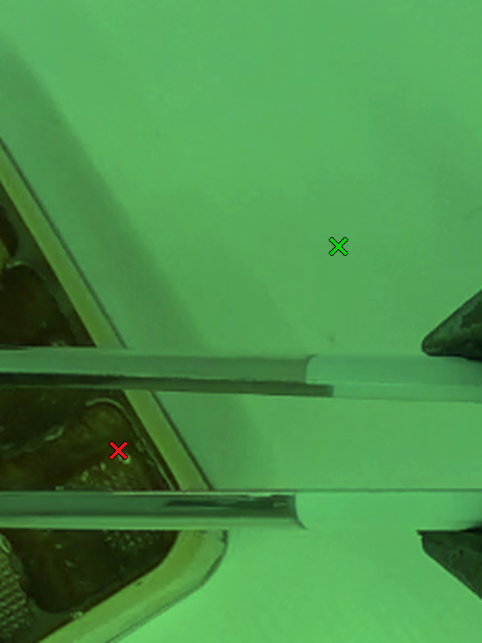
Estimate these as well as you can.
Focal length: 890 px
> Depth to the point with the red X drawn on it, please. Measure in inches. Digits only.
10.4
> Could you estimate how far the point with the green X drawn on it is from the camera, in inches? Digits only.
11.4
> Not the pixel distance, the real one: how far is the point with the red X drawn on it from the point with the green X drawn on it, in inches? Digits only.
3.7
